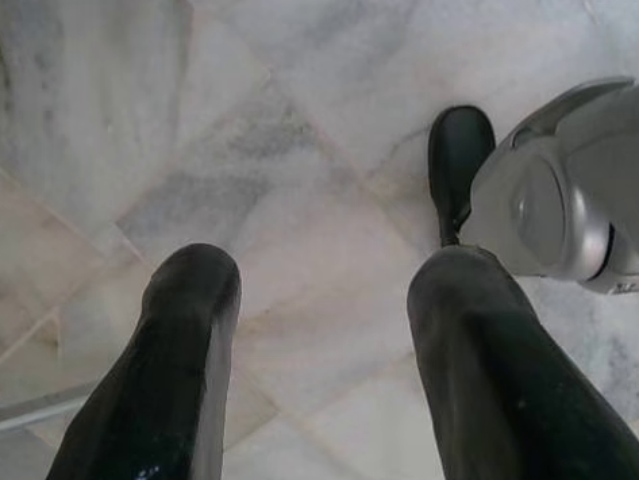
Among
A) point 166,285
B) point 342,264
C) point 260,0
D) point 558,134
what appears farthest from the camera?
point 342,264

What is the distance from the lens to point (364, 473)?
0.69 metres

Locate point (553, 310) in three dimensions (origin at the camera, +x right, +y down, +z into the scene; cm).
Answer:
(26.3, 8.0, 62.2)

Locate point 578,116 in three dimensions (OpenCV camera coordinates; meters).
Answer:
(0.113, -0.053, 0.243)

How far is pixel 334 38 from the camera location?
0.55 meters

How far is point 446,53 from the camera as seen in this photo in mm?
551

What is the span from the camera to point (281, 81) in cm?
56.0

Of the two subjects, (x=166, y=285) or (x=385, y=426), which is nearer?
(x=166, y=285)

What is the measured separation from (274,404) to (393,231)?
265mm

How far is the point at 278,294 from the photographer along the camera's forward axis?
0.63m

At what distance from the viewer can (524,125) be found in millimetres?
311

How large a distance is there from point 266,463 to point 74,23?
1.880ft

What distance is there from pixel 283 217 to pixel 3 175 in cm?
32.9

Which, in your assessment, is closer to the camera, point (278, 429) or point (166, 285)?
point (166, 285)

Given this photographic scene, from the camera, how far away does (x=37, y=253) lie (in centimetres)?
62.6

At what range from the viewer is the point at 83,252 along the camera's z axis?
622mm

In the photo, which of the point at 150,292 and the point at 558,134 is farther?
the point at 558,134

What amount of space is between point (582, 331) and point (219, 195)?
439 mm

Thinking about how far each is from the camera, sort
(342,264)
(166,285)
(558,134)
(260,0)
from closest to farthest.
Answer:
(166,285), (558,134), (260,0), (342,264)

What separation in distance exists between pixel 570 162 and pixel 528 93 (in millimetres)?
350

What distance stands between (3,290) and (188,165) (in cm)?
29.6

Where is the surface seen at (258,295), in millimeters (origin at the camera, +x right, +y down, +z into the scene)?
(-72, 66, 629)

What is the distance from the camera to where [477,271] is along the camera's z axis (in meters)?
0.09
